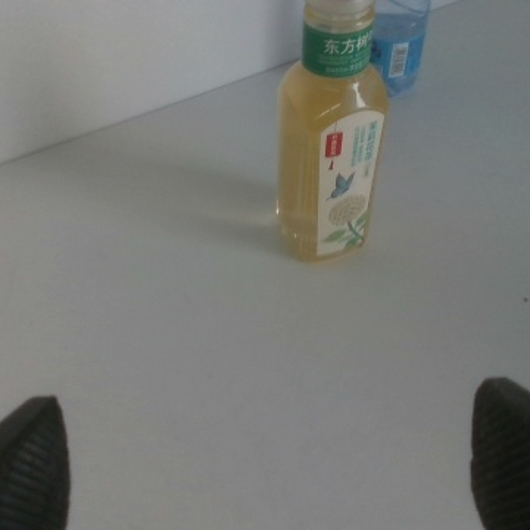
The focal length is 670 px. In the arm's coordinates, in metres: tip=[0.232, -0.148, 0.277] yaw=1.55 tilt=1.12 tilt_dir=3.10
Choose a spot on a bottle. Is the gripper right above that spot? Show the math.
Bottle: at (331, 90)
Going straight down, the gripper lands: below the image
Offset right in the image ≈ 0.046 m
Offset up in the image ≈ 0.277 m
Image right, in the arm's axes = (cos(yaw), sin(yaw)) = (cos(1.55), sin(1.55)) = (0.021, 1.000)
Image up, in the arm's axes = (-sin(yaw), cos(yaw)) = (-1.000, 0.021)
Move = offset right × image right + offset up × image up = 0.046 × (0.021, 1.000) + 0.277 × (-1.000, 0.021) = (-0.276, 0.052) m
Goal = tip + move = (0.232, -0.148) + (-0.276, 0.052) = (-0.044, -0.096) m
Distance to move = √((-0.276)² + 0.052²) = 0.281 m
Lined up (within 0.02 m)? 0.281 ≥ 0.02, so no
